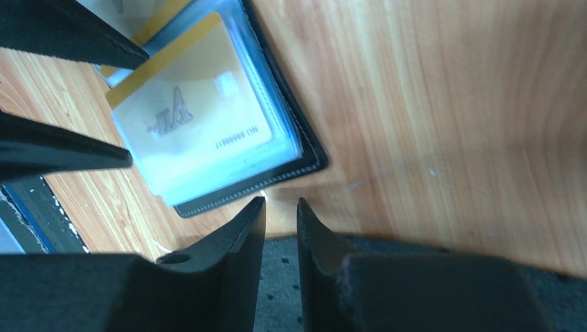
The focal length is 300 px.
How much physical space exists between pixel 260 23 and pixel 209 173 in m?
0.07

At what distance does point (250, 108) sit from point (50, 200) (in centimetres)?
25.0

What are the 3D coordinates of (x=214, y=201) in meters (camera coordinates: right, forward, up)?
(-0.042, 0.166, -0.021)

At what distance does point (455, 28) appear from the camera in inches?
3.87

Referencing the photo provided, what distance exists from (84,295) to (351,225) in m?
0.13

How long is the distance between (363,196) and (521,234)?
0.204 ft

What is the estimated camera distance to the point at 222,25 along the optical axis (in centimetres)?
11.3

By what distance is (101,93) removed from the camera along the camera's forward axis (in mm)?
181

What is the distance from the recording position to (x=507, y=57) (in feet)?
0.32

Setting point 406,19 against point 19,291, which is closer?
point 19,291

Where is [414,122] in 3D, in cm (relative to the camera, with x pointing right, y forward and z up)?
(4.8, 11.5, 1.6)

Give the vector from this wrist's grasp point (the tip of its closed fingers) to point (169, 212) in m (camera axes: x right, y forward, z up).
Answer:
(-0.076, 0.051, -0.013)

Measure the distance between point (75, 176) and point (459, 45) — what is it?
0.26 m

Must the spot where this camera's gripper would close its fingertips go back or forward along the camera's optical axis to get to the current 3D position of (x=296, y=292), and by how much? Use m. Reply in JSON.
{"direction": "forward", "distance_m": 0.029}

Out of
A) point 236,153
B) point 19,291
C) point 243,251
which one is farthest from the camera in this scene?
point 236,153

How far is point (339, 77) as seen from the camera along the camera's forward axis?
0.12 meters

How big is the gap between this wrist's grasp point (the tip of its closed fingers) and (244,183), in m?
0.02

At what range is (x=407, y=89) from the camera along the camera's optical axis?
112 millimetres

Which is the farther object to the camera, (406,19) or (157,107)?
(157,107)

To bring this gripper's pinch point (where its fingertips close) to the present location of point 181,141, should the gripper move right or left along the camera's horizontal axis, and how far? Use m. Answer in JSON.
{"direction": "left", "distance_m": 0.047}

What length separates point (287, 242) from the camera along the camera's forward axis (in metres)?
0.16

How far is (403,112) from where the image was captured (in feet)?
0.38

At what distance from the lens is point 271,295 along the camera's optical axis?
186 mm

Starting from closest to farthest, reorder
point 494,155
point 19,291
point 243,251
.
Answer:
1. point 19,291
2. point 243,251
3. point 494,155

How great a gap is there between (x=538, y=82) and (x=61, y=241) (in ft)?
1.23

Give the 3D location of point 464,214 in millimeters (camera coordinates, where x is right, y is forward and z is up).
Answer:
(71, 122, -21)
